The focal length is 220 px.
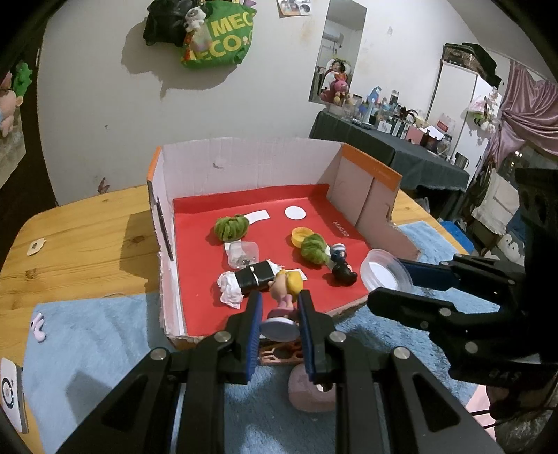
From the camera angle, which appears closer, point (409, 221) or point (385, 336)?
point (385, 336)

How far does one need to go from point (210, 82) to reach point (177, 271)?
44.53 inches

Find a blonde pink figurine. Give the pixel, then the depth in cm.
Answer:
[284, 297], 12.1 cm

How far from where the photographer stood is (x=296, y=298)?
4.86 inches

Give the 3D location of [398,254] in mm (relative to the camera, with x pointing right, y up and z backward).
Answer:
(159, -16, -254)

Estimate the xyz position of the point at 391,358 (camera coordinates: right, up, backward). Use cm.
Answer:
(4.2, -4.4, -6.4)

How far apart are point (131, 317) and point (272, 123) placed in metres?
1.292

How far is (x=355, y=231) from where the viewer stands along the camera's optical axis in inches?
12.37

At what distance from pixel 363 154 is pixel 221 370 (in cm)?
31.4

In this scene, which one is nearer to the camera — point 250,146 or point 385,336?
point 385,336

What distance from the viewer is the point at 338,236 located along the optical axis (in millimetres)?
300

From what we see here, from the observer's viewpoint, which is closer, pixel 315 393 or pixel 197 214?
pixel 315 393

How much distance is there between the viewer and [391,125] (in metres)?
1.140

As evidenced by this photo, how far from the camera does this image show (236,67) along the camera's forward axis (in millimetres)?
858

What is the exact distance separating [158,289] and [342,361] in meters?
0.208

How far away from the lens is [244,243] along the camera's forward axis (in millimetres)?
243

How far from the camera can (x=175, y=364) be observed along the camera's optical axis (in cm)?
6.4

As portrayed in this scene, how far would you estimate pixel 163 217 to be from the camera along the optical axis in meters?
0.200
